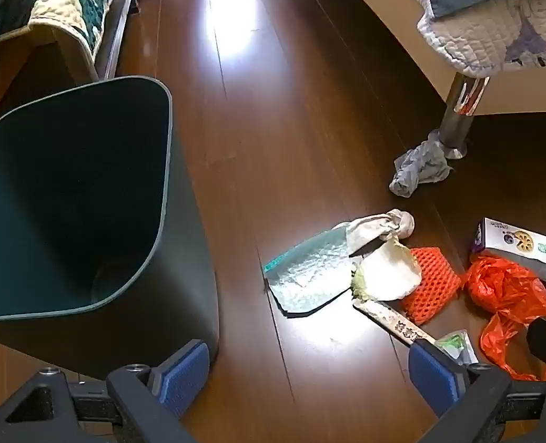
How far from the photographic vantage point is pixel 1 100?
0.630 meters

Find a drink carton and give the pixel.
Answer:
(526, 246)

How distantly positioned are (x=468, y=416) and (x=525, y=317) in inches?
19.30

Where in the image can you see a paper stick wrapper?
(392, 322)

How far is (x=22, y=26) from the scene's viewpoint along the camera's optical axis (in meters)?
0.390

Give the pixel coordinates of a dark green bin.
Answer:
(50, 202)

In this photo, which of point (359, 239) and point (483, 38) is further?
point (359, 239)

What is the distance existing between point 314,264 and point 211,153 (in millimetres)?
272

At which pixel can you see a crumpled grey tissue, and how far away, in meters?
(418, 165), 0.581 meters

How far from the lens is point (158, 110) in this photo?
1.106 feet

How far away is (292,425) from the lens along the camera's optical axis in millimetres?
426

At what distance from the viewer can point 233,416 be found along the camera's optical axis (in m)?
0.436

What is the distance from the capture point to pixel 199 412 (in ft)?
1.443

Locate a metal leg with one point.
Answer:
(458, 117)

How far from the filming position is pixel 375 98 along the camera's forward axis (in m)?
0.710

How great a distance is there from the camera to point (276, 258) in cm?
51.4

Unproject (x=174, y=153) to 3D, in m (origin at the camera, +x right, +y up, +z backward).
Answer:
(-0.074, 0.051, -0.283)

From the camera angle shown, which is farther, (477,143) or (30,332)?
(477,143)

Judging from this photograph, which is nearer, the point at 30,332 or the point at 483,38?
the point at 30,332

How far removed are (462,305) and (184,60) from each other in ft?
2.429

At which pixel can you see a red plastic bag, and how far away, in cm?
(505, 296), 45.5 cm

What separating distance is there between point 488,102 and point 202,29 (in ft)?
2.329

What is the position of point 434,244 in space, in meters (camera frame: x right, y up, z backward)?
(0.239, -0.031, -0.542)
